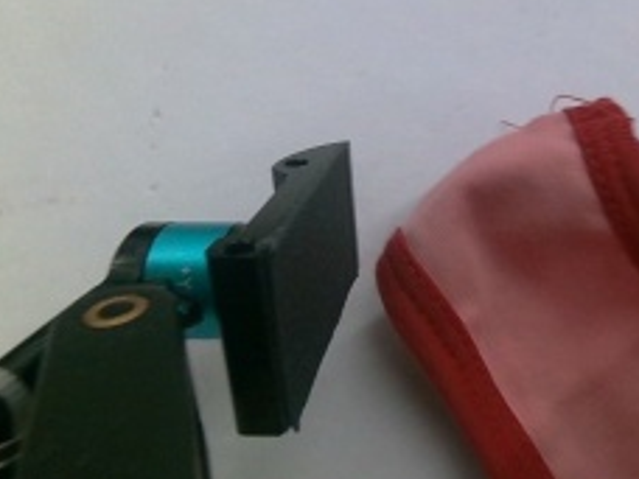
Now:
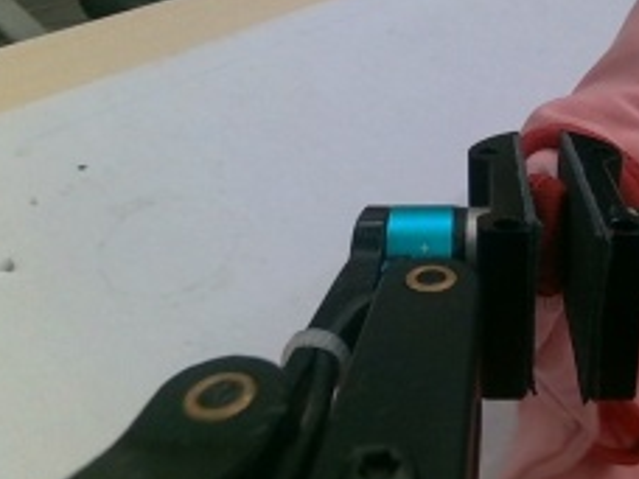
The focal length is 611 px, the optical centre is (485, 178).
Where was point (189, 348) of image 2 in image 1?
out of view
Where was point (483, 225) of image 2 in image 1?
on the gripper
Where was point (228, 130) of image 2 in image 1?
[180, 33]
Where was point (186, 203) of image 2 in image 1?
[78, 213]
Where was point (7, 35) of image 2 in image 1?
out of view
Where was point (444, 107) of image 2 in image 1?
[606, 3]
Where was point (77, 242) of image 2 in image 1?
out of view
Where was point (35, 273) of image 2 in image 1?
out of view
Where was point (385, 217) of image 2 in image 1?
on the gripper
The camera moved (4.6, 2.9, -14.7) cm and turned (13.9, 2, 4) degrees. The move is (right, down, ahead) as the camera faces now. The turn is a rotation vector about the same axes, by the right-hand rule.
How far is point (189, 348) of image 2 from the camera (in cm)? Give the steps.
Match in image 1: out of view, so can't triangulate
Estimated depth ≈ 20.7 cm
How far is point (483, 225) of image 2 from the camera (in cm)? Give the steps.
Match in image 1: it moves with the camera, so can't triangulate
Estimated depth ≈ 8.5 cm
